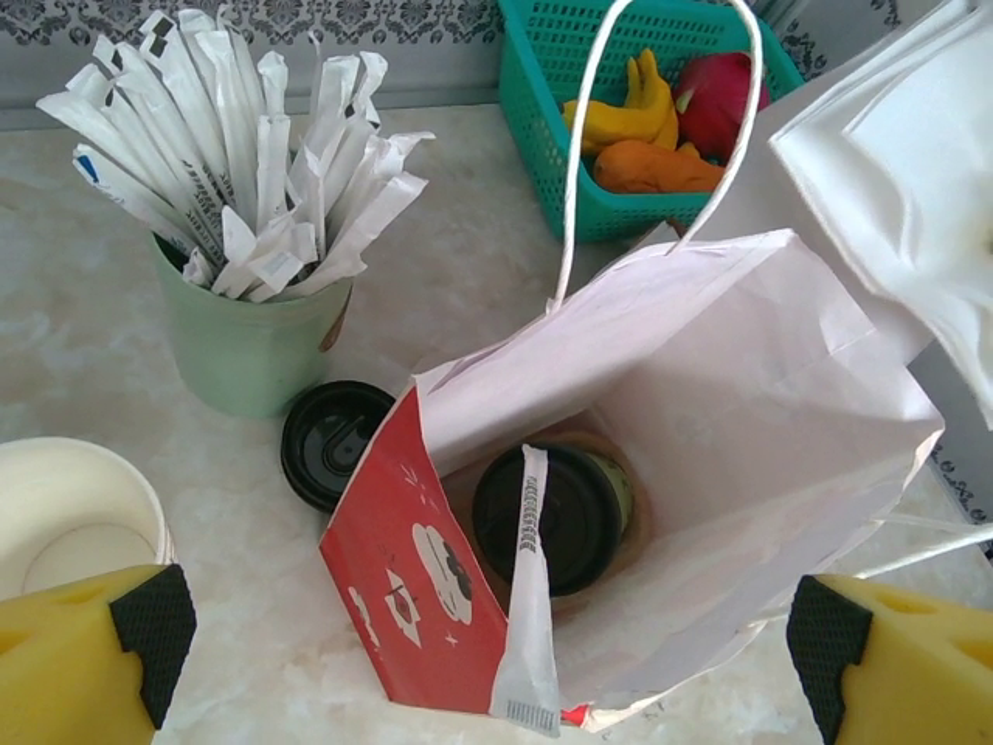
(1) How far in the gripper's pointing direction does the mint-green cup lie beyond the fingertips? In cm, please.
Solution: 24.0 centimeters
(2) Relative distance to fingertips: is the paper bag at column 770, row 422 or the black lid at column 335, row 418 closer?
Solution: the paper bag
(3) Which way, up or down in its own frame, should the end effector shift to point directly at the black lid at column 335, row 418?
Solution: down
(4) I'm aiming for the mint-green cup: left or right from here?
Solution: left
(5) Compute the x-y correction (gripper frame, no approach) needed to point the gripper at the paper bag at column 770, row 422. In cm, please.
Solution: right: 15.1 centimeters / down: 9.4 centimeters
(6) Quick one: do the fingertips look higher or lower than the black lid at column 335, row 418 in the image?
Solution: lower
